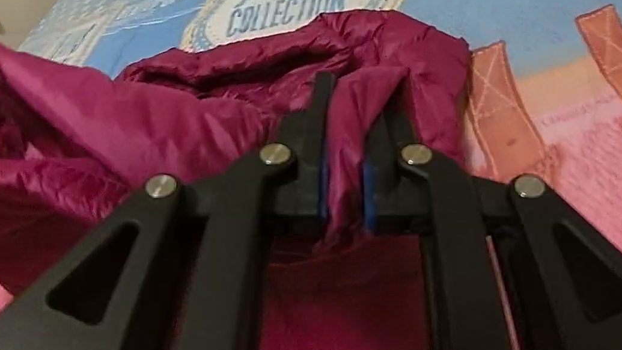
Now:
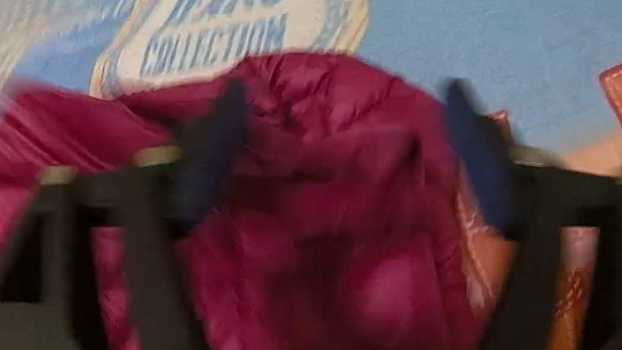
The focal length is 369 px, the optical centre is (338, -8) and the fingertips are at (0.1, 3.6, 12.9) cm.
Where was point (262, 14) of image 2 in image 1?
out of view
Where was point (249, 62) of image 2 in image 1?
[323, 19]
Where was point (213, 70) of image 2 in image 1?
[291, 26]
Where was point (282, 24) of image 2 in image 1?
out of view
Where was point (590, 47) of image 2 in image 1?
[570, 0]
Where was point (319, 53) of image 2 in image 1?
[374, 10]
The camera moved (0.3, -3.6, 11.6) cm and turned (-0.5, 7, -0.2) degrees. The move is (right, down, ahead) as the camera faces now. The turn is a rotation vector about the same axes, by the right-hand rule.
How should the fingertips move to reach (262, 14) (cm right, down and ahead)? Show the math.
Match in image 1: out of view, so can't triangulate
Depth ≈ 37.5 cm
Right of the camera = (x - centre x) * depth / focal length = (262 - 338) * 37.5 / 369 = -7.7 cm
Down from the camera = (y - centre y) * depth / focal length = (14 - (-8)) * 37.5 / 369 = 2.2 cm
From the fingertips = (right, down, depth) - fingertips = (-7.7, 2.2, 37.5) - (0.1, 3.6, 12.9) = (-7.8, -1.4, 24.6) cm
Between the fingers? no
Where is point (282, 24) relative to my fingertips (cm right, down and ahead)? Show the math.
Match in image 1: out of view, so can't triangulate
Depth ≈ 35.4 cm
Right of the camera = (x - centre x) * depth / focal length = (282 - 338) * 35.4 / 369 = -5.4 cm
Down from the camera = (y - centre y) * depth / focal length = (24 - (-8)) * 35.4 / 369 = 3.1 cm
From the fingertips = (right, down, depth) - fingertips = (-5.4, 3.1, 35.4) - (0.1, 3.6, 12.9) = (-5.5, -0.5, 22.5) cm
Between the fingers? no
